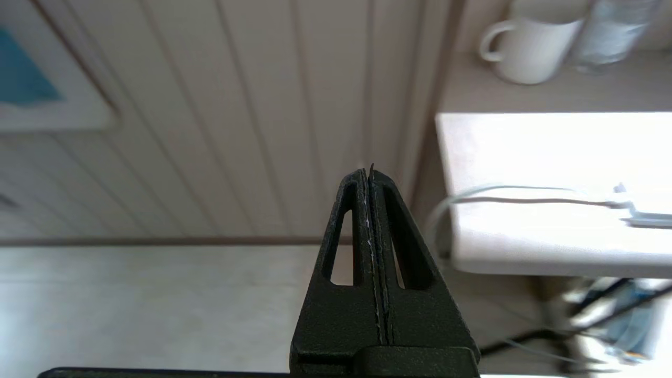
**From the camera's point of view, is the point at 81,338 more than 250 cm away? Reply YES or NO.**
NO

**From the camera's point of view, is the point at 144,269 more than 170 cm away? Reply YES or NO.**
NO

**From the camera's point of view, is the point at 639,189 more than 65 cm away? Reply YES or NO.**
NO

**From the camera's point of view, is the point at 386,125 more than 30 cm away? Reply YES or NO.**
YES

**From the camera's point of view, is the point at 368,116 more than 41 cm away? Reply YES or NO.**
YES

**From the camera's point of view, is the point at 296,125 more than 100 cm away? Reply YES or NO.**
NO

